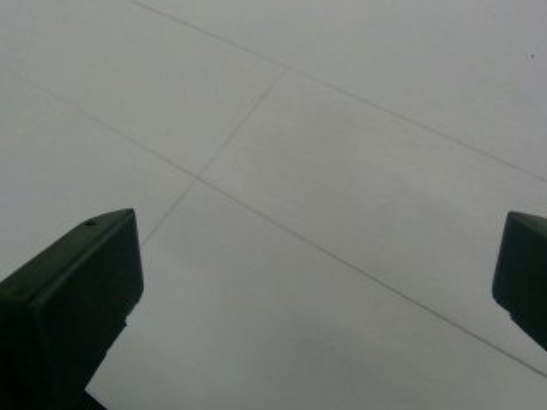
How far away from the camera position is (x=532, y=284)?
0.08 metres

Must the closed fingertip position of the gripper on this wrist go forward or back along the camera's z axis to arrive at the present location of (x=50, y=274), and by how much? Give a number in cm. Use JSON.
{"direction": "back", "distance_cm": 4.9}

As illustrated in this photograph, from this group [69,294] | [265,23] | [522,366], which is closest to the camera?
[69,294]

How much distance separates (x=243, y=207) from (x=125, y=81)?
0.395 feet

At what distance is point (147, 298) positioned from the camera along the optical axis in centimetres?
17.9

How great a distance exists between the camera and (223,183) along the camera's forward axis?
20.1 cm

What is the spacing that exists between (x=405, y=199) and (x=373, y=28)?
12.5 centimetres

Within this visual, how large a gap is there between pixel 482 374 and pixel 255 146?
15.5 cm

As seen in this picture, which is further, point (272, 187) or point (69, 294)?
point (272, 187)

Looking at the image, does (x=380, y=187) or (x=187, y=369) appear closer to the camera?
(x=187, y=369)

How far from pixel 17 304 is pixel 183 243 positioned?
0.438ft

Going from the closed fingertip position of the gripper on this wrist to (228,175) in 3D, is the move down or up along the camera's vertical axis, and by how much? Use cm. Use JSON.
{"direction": "up", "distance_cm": 2.5}

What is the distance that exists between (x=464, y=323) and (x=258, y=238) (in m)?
0.10

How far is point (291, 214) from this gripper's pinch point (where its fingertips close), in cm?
7.9

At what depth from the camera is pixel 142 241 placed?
191mm

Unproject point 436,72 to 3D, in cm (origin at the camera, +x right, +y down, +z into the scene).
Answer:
(9.9, -8.1, 22.3)

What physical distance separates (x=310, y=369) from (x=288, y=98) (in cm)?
15.0

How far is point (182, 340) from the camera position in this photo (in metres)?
0.17

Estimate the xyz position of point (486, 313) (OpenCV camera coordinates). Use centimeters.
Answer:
(9.6, 4.9, 16.4)

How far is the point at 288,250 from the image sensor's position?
18.3 centimetres

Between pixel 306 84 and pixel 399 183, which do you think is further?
pixel 306 84

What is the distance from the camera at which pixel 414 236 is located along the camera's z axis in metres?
0.18

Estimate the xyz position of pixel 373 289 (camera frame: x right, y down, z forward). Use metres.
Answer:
(0.047, 0.040, 0.172)

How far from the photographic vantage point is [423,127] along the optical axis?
207 millimetres

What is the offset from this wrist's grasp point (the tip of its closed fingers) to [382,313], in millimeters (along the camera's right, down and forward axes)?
(38, 41, 56)

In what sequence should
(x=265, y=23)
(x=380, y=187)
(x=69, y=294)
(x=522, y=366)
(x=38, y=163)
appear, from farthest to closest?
(x=265, y=23) > (x=38, y=163) > (x=380, y=187) > (x=522, y=366) > (x=69, y=294)

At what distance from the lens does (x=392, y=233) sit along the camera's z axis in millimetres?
183
